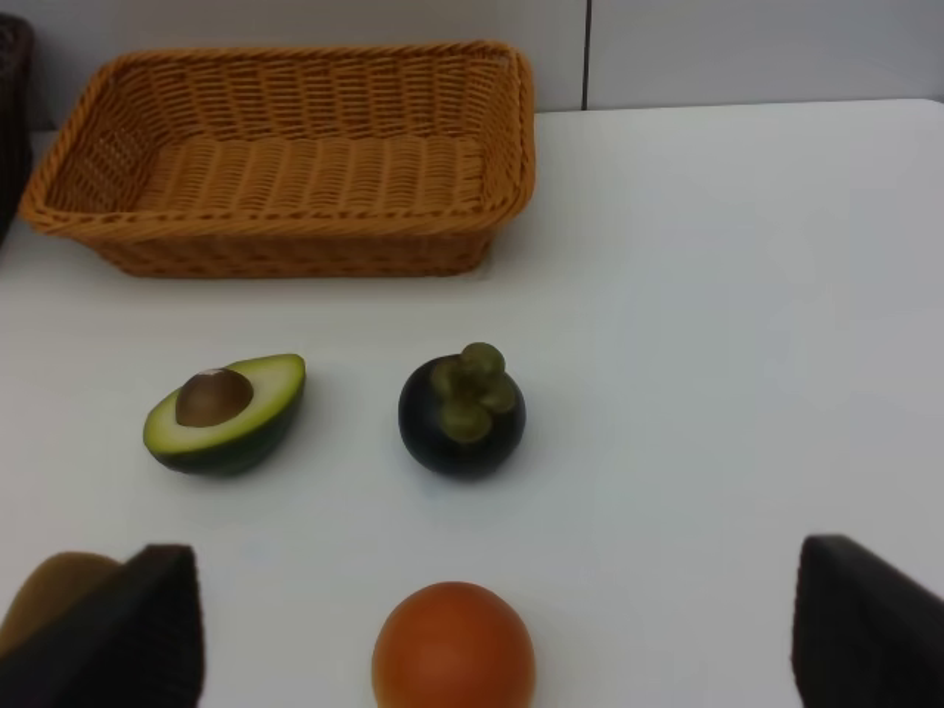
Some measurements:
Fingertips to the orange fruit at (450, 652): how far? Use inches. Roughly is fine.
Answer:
It's 9 inches.
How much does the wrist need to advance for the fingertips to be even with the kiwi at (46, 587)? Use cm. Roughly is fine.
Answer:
Still 21 centimeters.
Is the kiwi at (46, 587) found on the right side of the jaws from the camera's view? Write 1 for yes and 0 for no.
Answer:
0
